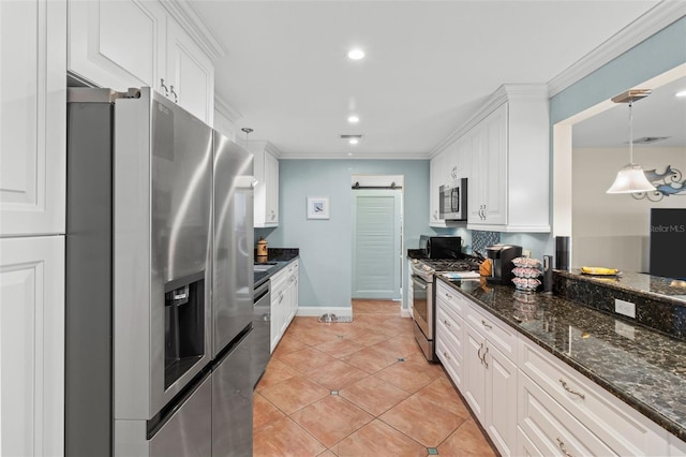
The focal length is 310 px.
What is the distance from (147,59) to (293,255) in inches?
143

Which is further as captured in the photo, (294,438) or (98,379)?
(294,438)

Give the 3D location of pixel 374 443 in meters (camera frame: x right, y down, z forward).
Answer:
(0.21, 1.41, 2.03)

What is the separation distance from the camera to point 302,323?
4.50 metres

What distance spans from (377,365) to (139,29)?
314cm

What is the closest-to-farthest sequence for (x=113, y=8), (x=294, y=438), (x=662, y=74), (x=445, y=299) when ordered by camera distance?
1. (x=113, y=8)
2. (x=662, y=74)
3. (x=294, y=438)
4. (x=445, y=299)

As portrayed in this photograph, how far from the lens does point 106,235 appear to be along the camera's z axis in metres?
0.86

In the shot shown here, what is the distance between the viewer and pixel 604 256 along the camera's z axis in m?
4.13

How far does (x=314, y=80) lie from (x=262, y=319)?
2.03 meters

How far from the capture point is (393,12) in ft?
5.02

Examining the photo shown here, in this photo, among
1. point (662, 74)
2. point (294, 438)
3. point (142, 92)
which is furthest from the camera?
point (294, 438)

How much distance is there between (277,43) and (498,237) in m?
2.89

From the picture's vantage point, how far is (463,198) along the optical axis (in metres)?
3.30

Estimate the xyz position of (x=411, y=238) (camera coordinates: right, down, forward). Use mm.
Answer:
(1063, 159, 4832)

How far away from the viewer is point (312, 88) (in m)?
2.41

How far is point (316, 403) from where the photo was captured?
8.11 ft

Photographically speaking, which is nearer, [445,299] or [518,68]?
[518,68]

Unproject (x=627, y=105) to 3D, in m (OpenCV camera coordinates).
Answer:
(2.36, -1.02, 2.57)

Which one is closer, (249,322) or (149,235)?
(149,235)

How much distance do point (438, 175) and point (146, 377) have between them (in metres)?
4.08

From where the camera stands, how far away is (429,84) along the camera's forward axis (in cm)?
232

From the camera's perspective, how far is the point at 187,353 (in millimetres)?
1151

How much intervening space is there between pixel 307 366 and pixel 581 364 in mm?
2501
